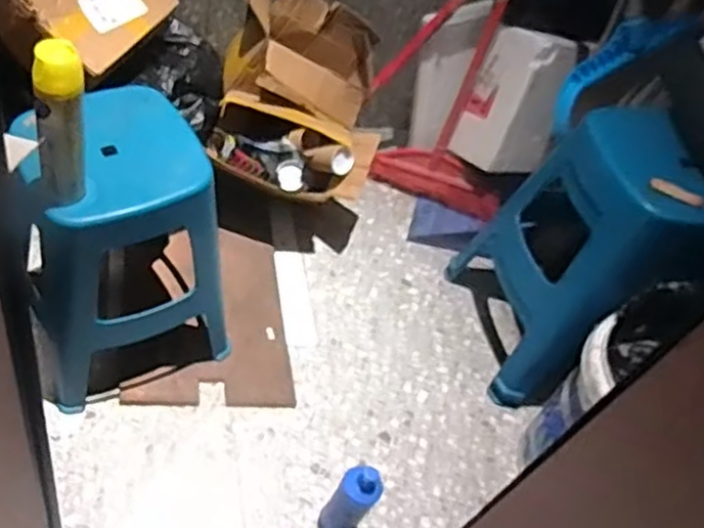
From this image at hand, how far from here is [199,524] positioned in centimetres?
116.6

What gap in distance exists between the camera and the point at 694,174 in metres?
1.269

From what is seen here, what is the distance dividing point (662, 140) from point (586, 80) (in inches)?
7.79

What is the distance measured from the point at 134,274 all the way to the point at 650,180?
3.014 ft

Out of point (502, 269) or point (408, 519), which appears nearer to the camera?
point (408, 519)

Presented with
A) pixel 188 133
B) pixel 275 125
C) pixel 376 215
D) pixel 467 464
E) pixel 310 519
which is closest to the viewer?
pixel 188 133

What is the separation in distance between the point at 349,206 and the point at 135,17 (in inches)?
26.33

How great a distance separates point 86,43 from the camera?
1199mm

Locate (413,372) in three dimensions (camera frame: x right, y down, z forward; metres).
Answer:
(0.103, 0.216, 1.468)

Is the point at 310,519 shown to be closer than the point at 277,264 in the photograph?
Yes

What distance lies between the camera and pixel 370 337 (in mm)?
1497

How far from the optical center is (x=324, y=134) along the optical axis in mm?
1493

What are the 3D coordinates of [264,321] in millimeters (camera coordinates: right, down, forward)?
(-185, 117, 1431)

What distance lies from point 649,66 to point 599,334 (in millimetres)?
568

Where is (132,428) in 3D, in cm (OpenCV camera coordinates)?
(-40.0, 29.9, 122.9)

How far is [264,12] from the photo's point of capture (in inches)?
57.71

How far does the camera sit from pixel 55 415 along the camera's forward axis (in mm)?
1190

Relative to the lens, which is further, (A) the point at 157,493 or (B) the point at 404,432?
(B) the point at 404,432

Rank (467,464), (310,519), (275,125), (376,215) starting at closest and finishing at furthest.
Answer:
(310,519), (467,464), (275,125), (376,215)

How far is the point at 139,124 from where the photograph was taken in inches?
42.81

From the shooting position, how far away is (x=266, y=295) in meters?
1.471

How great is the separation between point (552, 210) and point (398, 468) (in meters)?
0.651

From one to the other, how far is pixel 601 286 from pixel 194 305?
2.215 feet
